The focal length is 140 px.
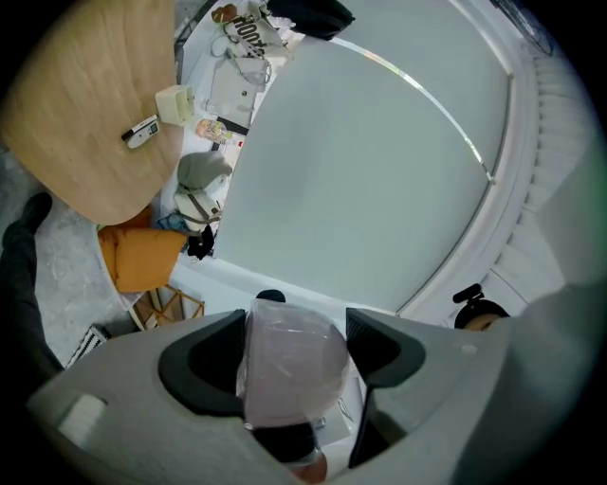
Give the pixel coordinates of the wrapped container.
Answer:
[289, 365]

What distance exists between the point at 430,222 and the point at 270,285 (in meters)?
1.43

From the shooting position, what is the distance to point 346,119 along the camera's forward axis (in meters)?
0.68

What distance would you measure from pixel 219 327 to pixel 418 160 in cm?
126.0

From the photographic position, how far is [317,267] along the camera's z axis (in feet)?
3.65

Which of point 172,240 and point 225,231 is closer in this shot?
point 172,240

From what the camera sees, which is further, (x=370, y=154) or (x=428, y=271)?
(x=428, y=271)

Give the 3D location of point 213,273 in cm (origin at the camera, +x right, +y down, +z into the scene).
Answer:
(-63.9, 23.8, 93.6)

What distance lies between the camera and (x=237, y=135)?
69.8 centimetres

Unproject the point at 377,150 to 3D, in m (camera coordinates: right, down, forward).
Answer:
(0.475, -0.573, 0.749)

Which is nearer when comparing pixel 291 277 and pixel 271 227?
pixel 271 227

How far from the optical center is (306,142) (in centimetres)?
74.1

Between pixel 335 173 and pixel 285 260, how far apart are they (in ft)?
2.33

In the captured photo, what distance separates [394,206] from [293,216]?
720 millimetres

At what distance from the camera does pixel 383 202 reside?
0.89 meters

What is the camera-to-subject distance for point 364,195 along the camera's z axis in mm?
875

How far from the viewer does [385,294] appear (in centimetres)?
128.6

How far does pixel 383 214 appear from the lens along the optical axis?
3.051 ft
